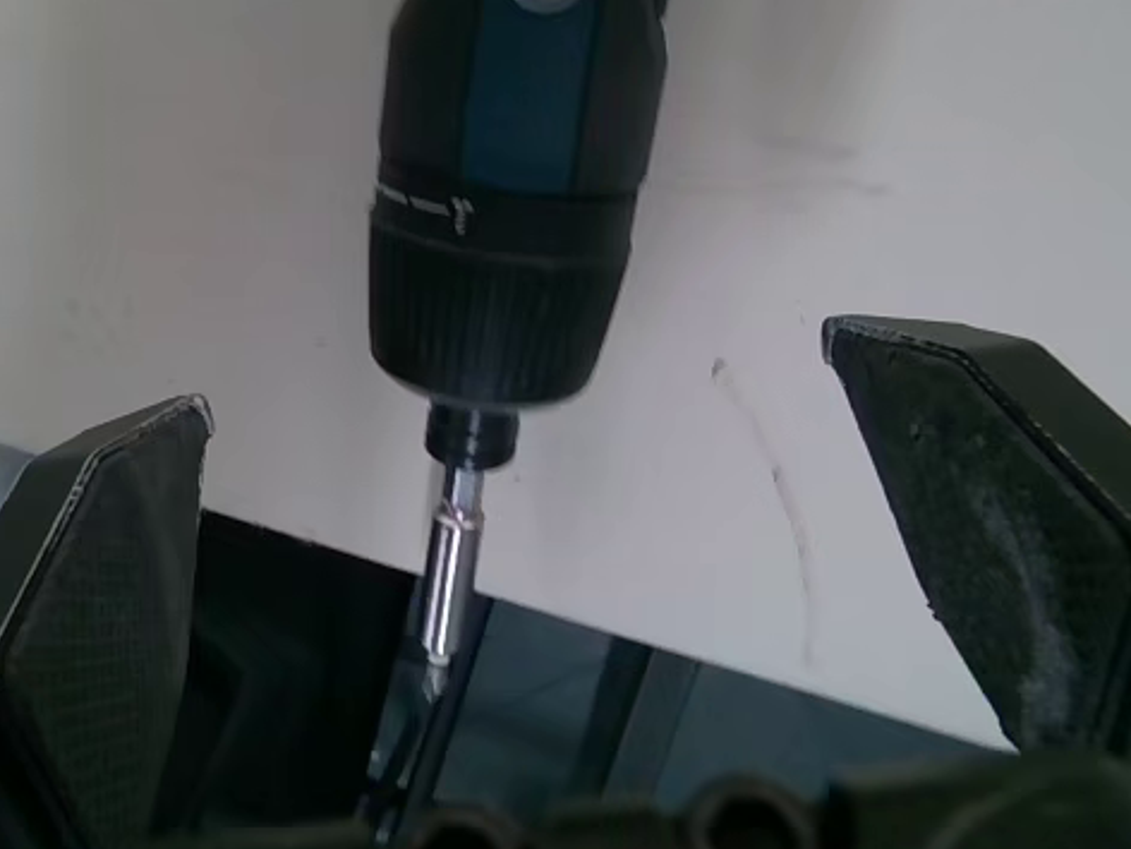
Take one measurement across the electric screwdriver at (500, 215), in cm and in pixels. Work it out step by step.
True size ≈ 3.7 cm
Opposite edges: (375, 198), (629, 233)
Size in the image = √((629 − 375)² + (233 − 198)²) = 256 px
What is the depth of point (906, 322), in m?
0.093
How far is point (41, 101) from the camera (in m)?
0.167
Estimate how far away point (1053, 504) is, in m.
0.067
